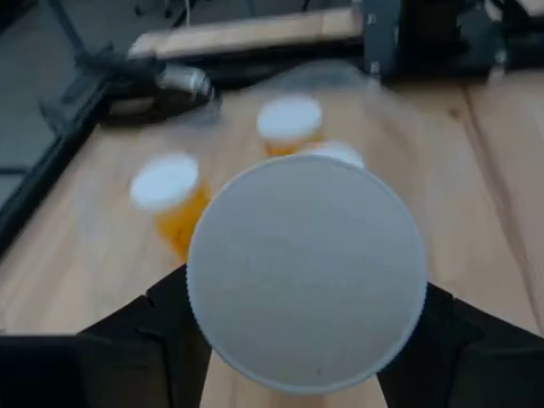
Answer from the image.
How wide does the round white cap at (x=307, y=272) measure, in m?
Maybe 0.043 metres.

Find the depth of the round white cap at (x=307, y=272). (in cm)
I'd say 6.7 centimetres.

